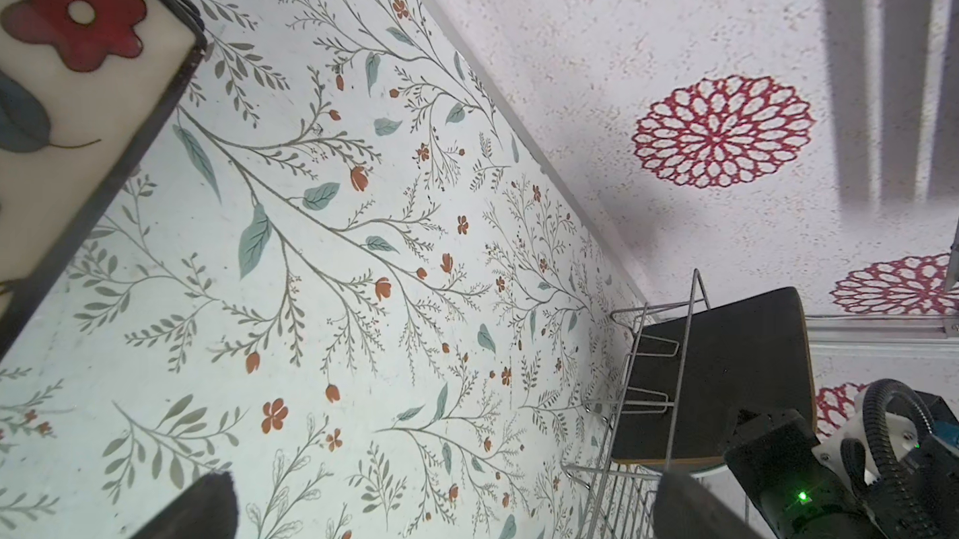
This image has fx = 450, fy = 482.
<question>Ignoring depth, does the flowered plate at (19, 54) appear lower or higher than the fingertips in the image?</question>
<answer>higher</answer>
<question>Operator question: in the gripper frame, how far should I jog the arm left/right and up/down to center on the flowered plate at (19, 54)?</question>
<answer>left by 5.8 inches and up by 2.8 inches</answer>
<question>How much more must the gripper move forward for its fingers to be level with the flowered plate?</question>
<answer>4.3 inches</answer>
